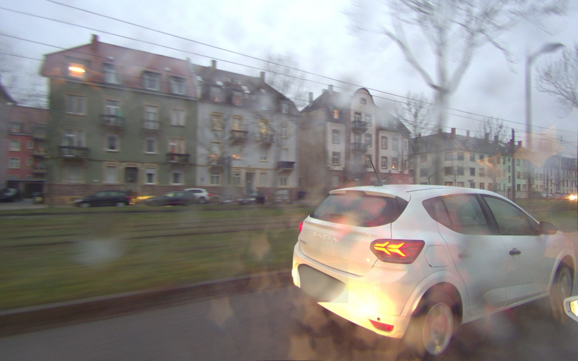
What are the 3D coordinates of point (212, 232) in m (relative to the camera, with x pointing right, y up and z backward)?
(-2.11, -1.28, -7.96)

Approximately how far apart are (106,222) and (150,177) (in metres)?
30.7

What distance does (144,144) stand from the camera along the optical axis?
110ft

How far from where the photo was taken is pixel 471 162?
67045 mm

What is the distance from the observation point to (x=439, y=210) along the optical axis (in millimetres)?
2899

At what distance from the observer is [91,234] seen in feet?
25.7

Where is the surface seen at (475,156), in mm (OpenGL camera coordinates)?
(42085, 5829, -67827)

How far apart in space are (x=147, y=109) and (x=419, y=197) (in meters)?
36.7

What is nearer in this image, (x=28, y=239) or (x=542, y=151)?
(x=28, y=239)

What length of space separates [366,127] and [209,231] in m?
45.9

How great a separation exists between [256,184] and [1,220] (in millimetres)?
29599

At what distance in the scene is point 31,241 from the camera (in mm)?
6819

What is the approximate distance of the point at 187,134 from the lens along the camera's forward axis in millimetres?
35836

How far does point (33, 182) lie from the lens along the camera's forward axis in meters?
43.5

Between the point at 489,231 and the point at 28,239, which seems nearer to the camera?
the point at 489,231

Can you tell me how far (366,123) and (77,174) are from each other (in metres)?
41.2

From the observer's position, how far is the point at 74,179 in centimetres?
3036

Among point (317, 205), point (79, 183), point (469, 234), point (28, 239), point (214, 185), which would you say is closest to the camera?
point (317, 205)

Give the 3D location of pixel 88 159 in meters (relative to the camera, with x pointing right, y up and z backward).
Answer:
(-21.10, 2.31, -30.85)

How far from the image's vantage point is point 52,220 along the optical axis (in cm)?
1128

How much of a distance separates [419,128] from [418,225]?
25.1m

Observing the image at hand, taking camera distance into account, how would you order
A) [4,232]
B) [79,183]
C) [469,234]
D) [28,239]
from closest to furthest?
[469,234] → [28,239] → [4,232] → [79,183]

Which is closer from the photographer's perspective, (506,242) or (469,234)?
(469,234)
